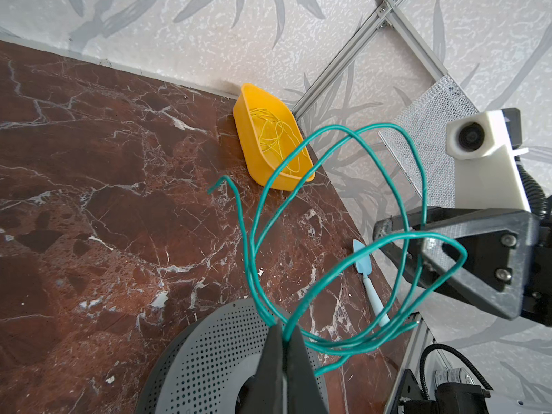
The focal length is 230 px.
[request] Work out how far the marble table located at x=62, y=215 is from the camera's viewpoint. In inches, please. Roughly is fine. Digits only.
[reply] 11
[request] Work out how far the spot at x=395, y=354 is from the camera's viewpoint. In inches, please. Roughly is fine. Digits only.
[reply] 21
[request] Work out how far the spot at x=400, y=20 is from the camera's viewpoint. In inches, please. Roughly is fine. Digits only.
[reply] 23
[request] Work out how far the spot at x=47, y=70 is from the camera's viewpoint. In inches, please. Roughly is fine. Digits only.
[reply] 13
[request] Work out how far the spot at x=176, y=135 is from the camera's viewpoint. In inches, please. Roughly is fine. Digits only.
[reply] 17
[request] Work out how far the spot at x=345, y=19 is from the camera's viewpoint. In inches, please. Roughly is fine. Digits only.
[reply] 24
